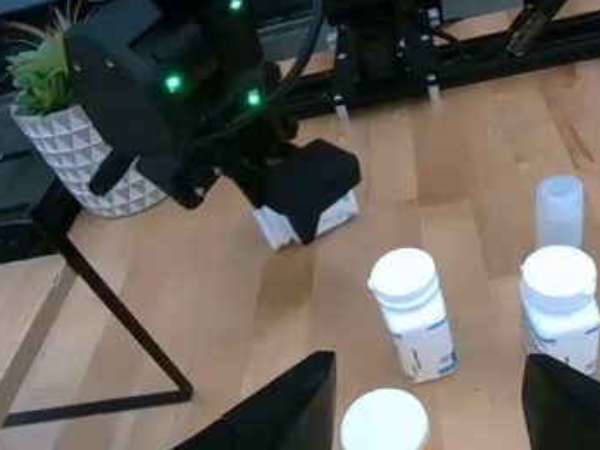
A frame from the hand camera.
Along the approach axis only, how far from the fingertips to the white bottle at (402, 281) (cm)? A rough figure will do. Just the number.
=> 21
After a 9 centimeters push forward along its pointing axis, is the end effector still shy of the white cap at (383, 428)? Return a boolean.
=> true
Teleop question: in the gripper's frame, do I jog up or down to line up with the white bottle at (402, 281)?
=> down
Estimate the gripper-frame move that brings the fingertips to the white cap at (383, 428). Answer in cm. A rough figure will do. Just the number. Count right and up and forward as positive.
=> (-1, -11, 15)
